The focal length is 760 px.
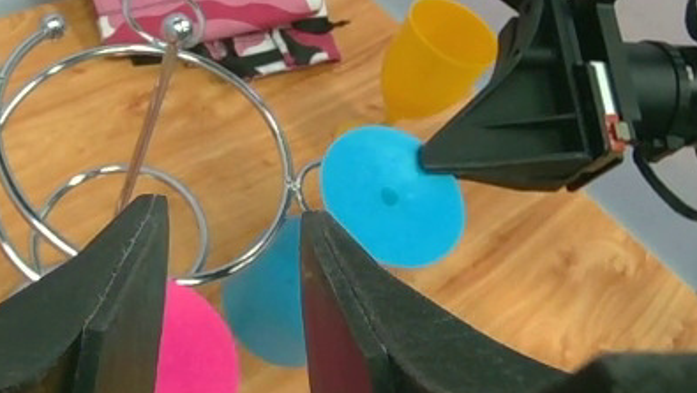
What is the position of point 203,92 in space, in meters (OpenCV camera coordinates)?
(-0.140, -0.100, 0.718)

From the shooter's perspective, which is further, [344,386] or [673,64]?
[673,64]

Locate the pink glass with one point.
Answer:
(191, 372)

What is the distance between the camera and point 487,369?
0.250 feet

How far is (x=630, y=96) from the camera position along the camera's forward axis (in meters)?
0.39

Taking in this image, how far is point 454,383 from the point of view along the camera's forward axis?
0.07m

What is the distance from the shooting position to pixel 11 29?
26.09 inches

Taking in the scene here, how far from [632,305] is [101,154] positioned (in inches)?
20.54

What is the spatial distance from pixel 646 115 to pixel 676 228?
1.741 feet

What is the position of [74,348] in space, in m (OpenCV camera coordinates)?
(-0.028, 0.016, 0.076)

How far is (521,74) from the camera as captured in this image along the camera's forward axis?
40.6 centimetres

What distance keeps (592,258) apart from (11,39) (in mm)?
599

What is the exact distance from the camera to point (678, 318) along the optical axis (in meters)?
0.80

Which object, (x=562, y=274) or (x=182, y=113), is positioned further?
(x=562, y=274)

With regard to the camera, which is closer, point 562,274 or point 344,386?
point 344,386

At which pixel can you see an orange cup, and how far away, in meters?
[436,55], 0.621 meters

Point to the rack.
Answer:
(143,134)

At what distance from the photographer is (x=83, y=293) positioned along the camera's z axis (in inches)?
3.68

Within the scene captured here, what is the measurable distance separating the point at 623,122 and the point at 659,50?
0.07 meters

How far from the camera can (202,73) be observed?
73.2 cm
